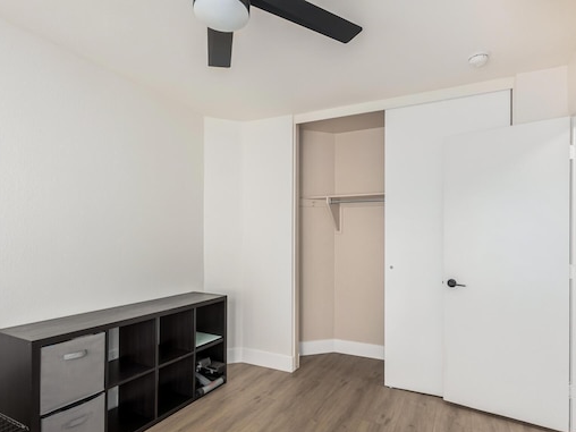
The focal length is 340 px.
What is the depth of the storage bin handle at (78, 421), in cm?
183.8
